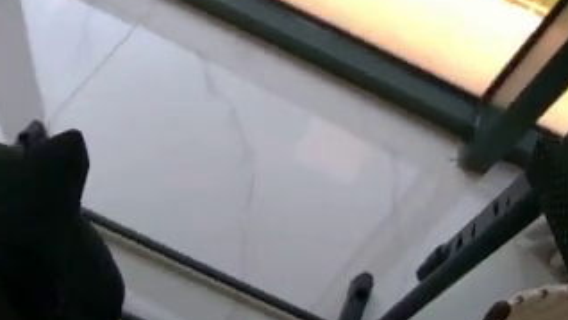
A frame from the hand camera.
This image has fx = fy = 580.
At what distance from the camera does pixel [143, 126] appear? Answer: 89.8 centimetres
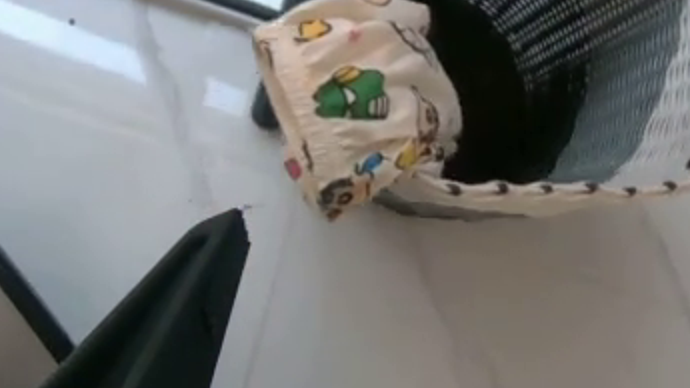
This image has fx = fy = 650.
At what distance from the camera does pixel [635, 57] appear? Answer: 96.0 centimetres
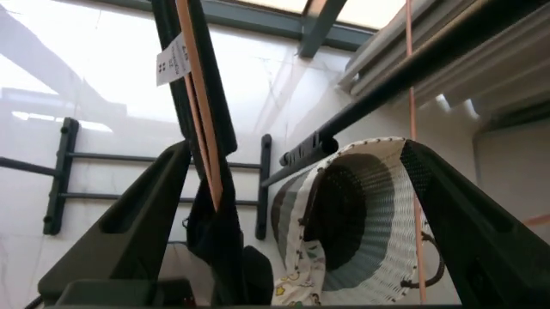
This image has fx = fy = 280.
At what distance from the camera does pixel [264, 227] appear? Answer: 133.6 centimetres
